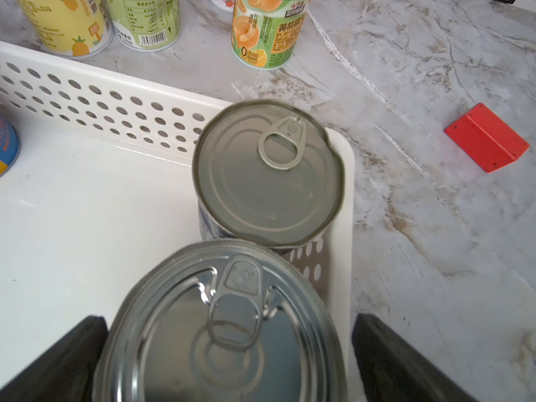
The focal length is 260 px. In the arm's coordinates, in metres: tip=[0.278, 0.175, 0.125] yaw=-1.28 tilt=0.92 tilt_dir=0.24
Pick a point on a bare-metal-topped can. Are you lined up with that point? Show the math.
Bare-metal-topped can: pixel (266, 174)
Where the gripper would land if it went straight down: (225, 321)
Error right in the image ≈ 0.015 m
Error up in the image ≈ 0.061 m
Image right, in the arm's axes = (cos(yaw), sin(yaw)) = (cos(-1.28), sin(-1.28)) = (0.287, -0.958)
Image up, in the arm's axes = (-sin(yaw), cos(yaw)) = (0.958, 0.287)
Move = error right * image right + error up * image up = 0.015 * (0.287, -0.958) + 0.061 * (0.958, 0.287) = (0.063, 0.003) m
Target = tip + move = (0.278, 0.175) + (0.063, 0.003) = (0.341, 0.178) m
Length of the move = sqrt(0.063^2 + 0.003^2) = 0.063 m
Lined up (within 0.02 m)? 0.063 >= 0.02, so no
